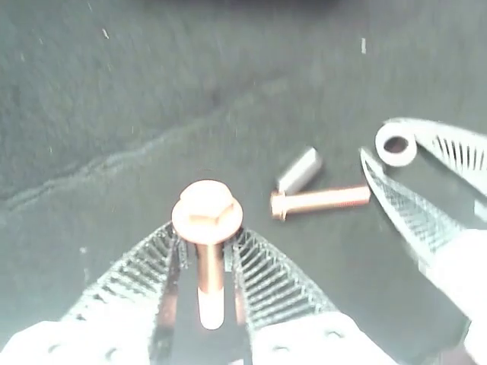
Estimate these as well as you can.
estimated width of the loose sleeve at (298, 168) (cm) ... 1.9
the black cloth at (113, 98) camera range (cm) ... 27.1
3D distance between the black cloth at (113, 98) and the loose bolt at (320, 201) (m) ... 0.180
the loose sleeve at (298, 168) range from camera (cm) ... 26.2
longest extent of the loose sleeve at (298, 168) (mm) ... 41
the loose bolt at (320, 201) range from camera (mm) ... 263
